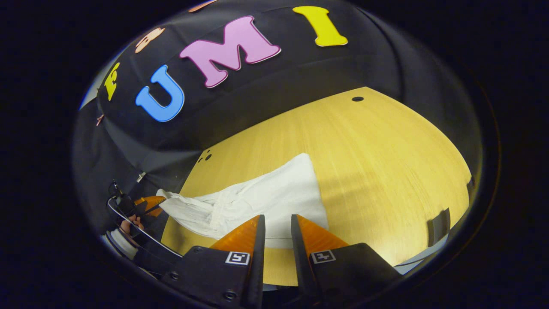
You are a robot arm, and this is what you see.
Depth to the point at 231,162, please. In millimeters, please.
572
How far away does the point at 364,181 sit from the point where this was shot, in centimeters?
23.8
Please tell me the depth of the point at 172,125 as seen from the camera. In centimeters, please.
61.4
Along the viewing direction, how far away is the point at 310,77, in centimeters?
50.7
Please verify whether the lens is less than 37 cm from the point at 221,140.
nope
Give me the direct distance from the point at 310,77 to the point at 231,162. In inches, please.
22.0
